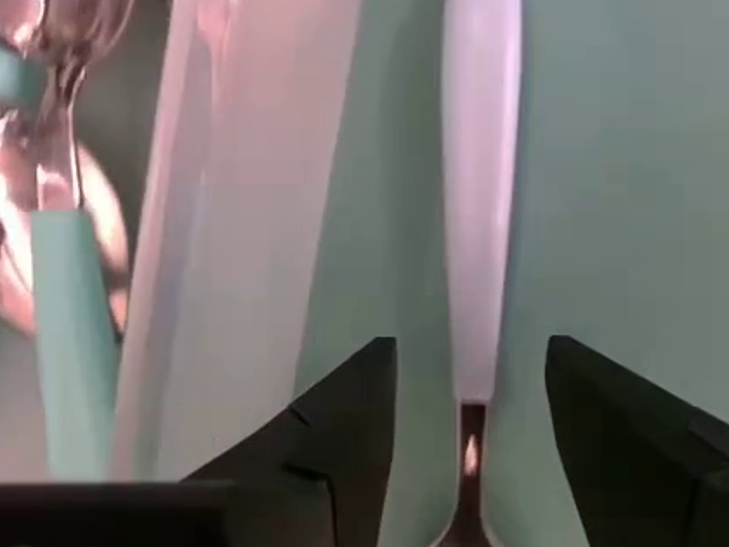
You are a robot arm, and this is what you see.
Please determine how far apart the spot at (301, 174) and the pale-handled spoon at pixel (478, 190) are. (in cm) 4.2 centimetres
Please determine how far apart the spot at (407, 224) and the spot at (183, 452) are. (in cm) 7.2 centimetres
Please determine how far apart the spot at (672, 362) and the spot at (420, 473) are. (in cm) 6.0 centimetres
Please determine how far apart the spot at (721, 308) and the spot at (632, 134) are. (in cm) 4.1 centimetres
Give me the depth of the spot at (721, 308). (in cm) 10.8 centimetres
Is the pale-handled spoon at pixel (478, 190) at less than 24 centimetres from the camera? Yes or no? yes
